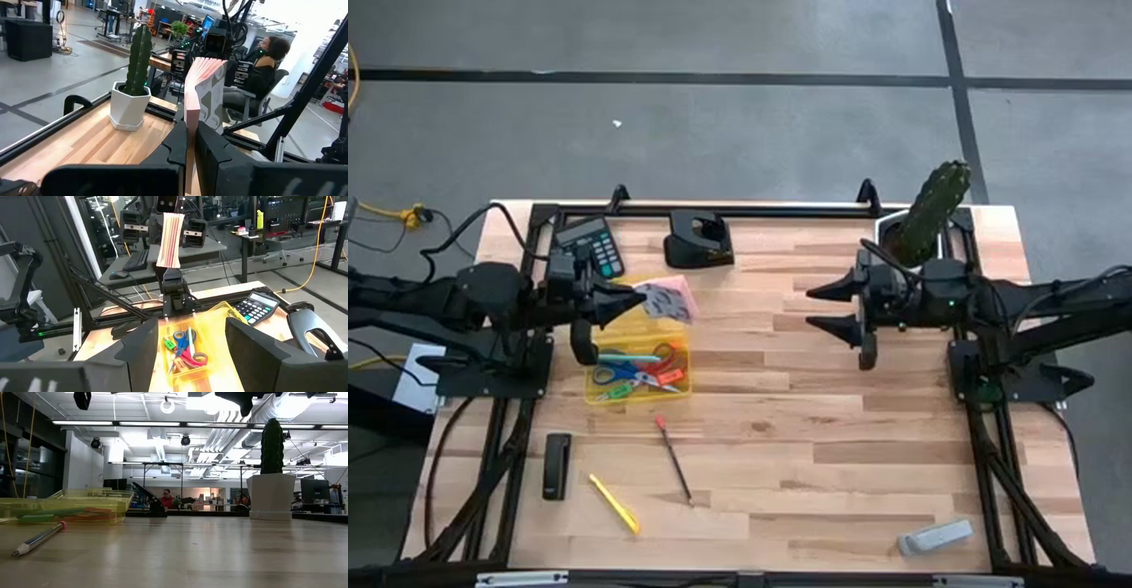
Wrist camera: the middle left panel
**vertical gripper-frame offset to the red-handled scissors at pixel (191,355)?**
Down 26.6 centimeters.

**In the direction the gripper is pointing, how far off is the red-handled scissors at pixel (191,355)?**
Approximately 28.7 centimeters.

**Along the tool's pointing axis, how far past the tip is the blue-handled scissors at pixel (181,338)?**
Approximately 36.2 centimeters.

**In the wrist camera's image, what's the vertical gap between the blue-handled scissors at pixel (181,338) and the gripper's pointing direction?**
Down 26.4 centimeters.

